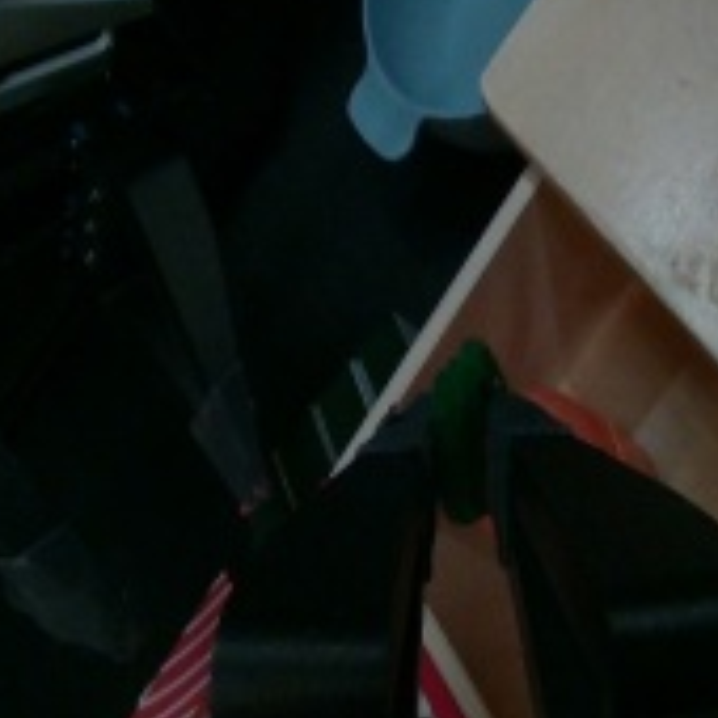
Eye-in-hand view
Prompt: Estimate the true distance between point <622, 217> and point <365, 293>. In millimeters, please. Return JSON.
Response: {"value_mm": 186}

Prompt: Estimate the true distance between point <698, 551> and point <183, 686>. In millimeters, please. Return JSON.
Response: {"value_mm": 265}

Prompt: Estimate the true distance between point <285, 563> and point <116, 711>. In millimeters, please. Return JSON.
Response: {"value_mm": 325}

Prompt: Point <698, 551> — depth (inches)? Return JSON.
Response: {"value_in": 3.0}

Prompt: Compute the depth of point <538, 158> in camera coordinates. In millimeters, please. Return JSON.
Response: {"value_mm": 167}

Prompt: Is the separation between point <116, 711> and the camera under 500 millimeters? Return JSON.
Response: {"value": true}

